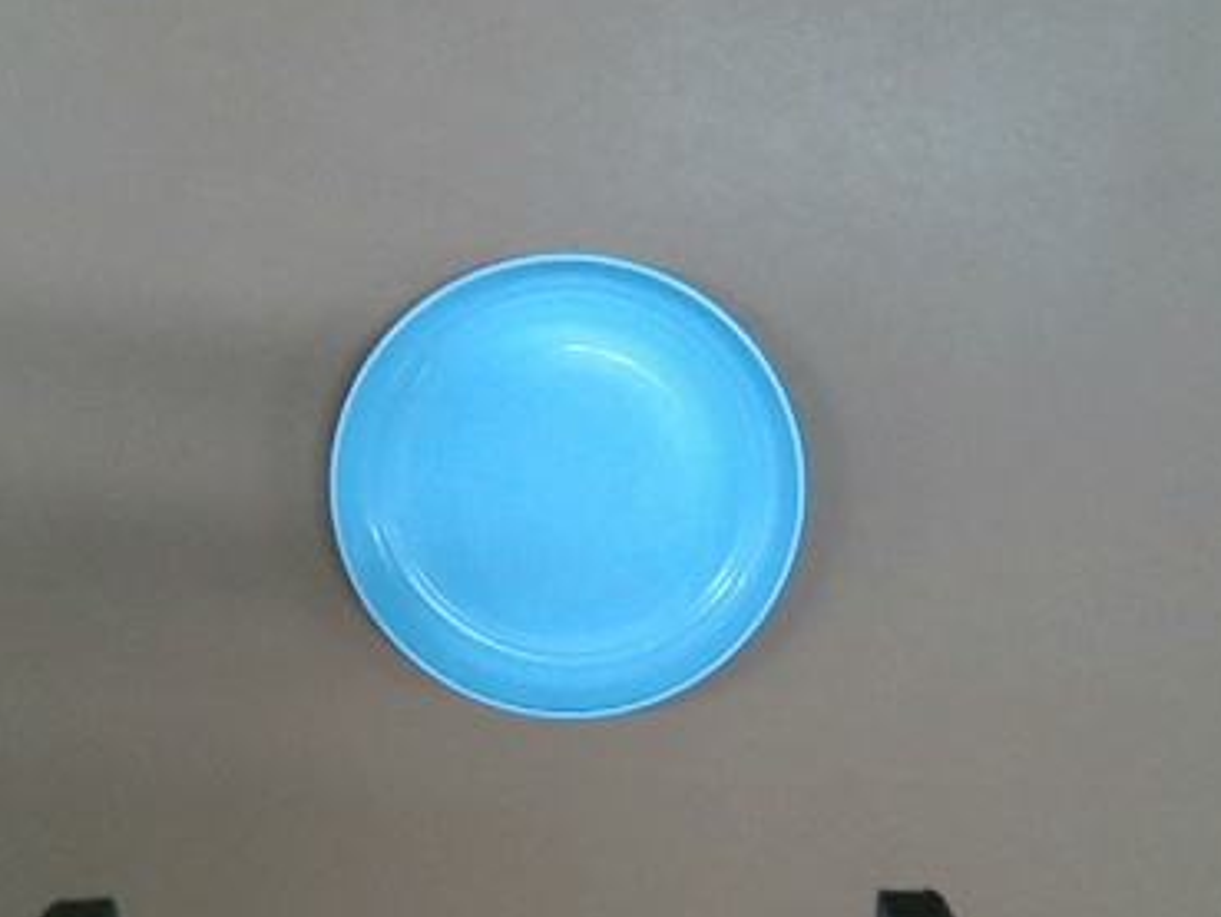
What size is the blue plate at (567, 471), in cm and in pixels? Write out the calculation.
Physical size ~ 19.6 cm
Opposite edges: (332, 486), (802, 486)
Size in the image = 802 - 332 = 470 px
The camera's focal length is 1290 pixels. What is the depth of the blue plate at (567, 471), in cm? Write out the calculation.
Distance = focal length * physical size / size in the image = 1290 * 19.6 / 470 = 53.8 cm
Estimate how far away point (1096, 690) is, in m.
0.566
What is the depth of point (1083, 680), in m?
0.566
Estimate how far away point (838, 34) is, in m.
0.520
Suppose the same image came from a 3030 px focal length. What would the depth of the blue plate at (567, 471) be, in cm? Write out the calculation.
Distance = focal length * physical size / size in the image = 3030 * 19.6 / 470 = 126.4 cm
